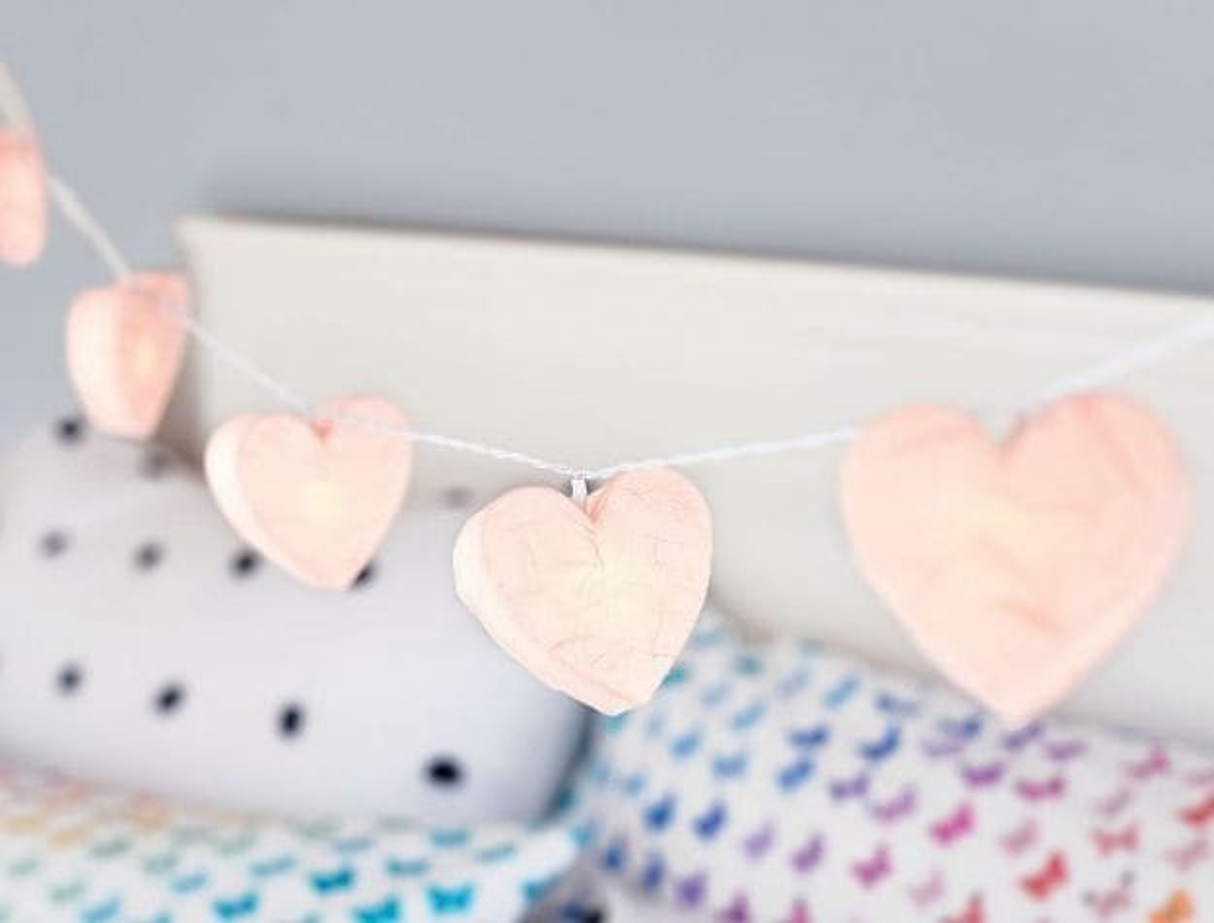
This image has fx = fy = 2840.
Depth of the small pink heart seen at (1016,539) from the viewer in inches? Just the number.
22.6

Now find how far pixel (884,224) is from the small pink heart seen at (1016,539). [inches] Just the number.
10.7

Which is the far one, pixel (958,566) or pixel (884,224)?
pixel (884,224)

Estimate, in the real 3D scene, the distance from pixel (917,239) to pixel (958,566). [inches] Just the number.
10.3

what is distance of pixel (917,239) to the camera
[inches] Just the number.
32.5

